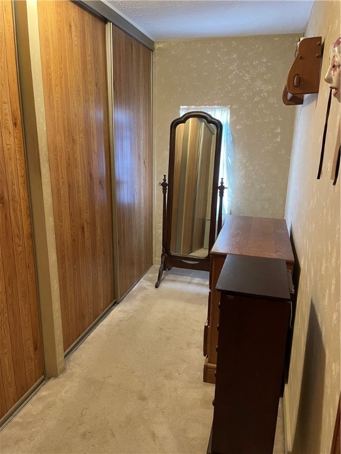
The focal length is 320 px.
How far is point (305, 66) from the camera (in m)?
1.56
